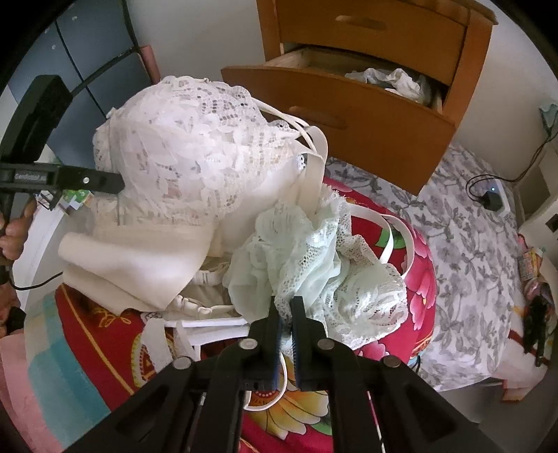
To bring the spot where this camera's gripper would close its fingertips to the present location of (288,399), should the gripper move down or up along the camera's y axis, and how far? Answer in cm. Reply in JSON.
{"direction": "down", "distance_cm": 9.3}

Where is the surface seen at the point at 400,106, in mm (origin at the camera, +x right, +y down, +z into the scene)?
(147, -174, 195)

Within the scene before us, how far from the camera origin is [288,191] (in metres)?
0.18

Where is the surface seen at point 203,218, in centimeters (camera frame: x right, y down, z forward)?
(-6.0, -2.0, 15.4)

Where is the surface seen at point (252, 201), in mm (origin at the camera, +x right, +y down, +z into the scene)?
(-24, -35, 165)

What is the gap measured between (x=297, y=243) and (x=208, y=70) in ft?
4.49

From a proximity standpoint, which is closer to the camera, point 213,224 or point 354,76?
point 213,224

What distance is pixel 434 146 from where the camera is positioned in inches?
8.15

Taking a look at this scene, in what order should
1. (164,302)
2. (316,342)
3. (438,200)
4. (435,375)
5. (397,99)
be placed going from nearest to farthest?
(316,342), (164,302), (397,99), (435,375), (438,200)

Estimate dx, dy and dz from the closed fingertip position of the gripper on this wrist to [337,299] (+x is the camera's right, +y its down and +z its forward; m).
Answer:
(0.040, 0.004, 0.024)

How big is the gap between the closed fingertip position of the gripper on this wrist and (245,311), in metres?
0.04

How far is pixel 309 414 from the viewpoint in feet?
0.45

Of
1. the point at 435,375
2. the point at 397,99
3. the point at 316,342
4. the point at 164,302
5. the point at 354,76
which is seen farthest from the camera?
the point at 354,76

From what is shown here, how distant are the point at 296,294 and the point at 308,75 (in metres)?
0.28

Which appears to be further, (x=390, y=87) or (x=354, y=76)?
(x=354, y=76)

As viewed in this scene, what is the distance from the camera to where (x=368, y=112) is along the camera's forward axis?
23.2cm

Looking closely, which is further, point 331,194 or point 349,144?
point 349,144

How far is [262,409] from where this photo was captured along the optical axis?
4.57 inches

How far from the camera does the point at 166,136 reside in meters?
0.12

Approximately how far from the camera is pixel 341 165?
491 millimetres

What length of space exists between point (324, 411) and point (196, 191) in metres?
0.20

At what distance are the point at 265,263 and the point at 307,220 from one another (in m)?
0.04

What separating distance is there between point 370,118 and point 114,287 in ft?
1.14

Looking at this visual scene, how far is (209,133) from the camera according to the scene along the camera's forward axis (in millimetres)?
130

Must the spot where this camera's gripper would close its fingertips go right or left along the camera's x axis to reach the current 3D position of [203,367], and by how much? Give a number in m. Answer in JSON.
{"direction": "left", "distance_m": 0.031}

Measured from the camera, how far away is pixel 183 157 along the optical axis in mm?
130

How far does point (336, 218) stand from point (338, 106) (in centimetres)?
20.2
